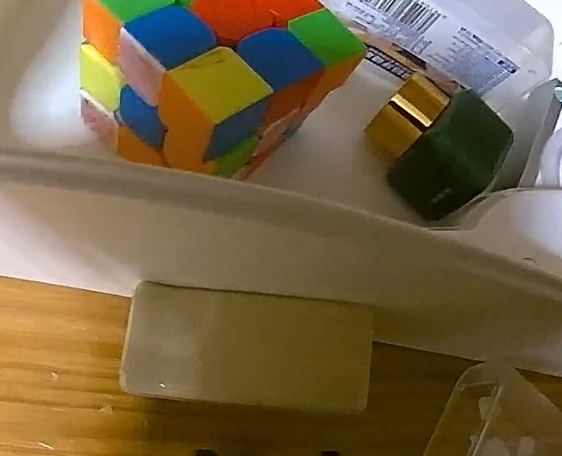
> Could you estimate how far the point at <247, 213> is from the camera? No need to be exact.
0.07 m
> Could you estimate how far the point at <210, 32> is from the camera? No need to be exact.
0.11 m
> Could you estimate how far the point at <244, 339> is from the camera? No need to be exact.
0.11 m
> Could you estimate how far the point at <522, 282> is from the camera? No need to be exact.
0.08 m
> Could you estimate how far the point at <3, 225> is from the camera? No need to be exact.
0.08 m
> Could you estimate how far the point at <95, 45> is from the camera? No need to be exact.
0.12 m
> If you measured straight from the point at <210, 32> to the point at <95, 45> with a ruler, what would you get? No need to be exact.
0.03 m
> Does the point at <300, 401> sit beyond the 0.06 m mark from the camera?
Yes
